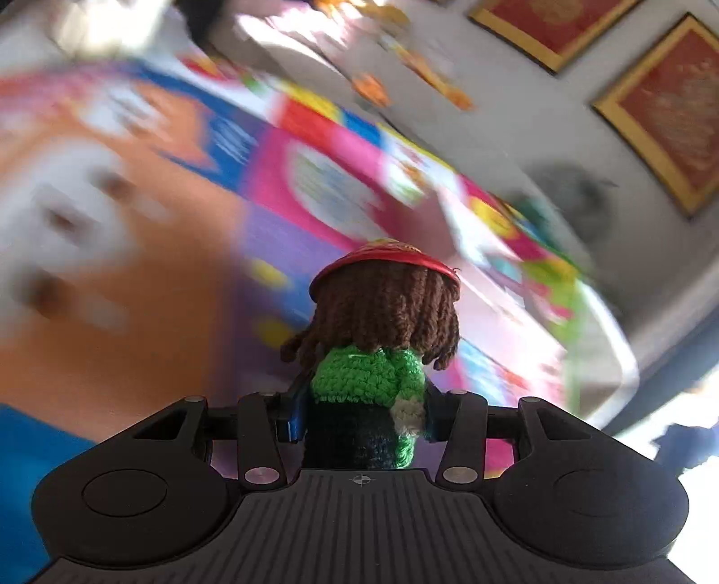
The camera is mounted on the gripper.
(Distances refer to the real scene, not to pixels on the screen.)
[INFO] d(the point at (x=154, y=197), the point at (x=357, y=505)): 196 mm
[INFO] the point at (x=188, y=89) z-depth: 271 mm
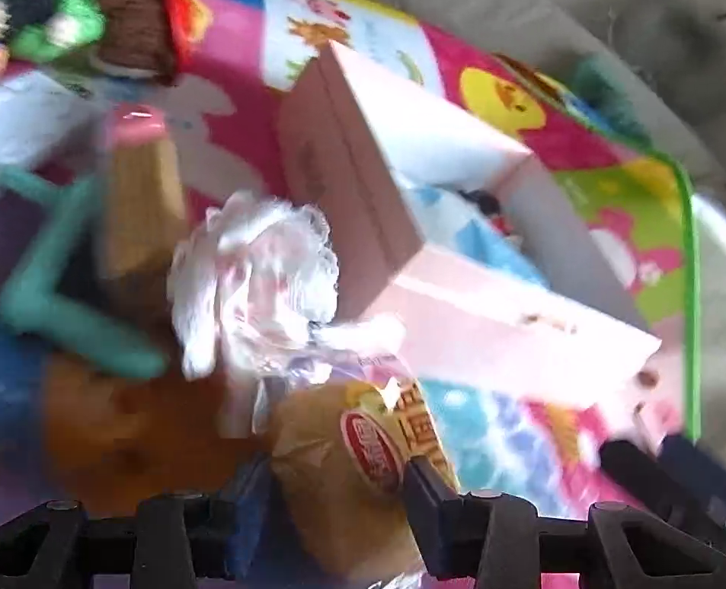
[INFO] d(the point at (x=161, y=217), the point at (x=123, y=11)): 142 mm
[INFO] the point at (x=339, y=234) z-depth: 239 mm
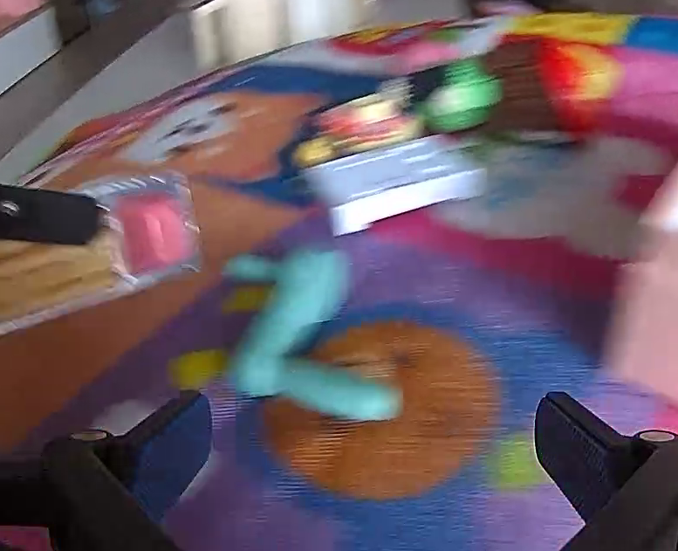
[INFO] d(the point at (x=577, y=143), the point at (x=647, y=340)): 193 mm
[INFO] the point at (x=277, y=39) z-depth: 810 mm
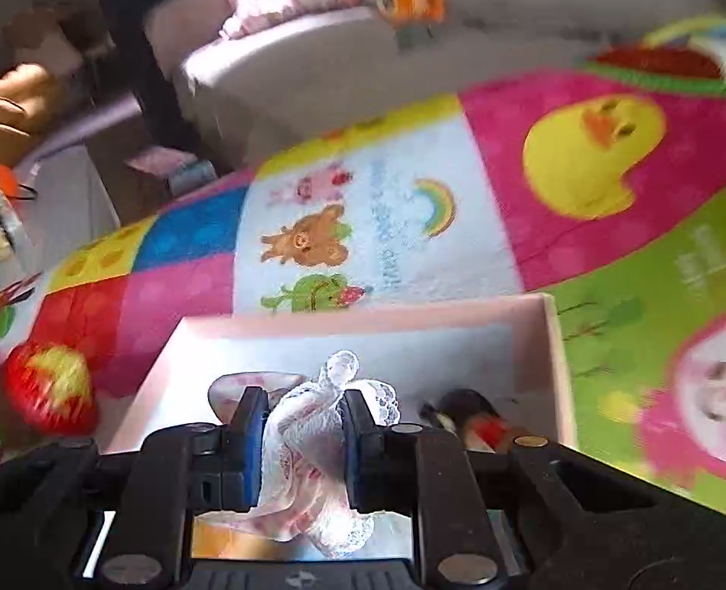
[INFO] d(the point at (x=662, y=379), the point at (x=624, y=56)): 299 mm
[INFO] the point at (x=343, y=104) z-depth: 978 mm
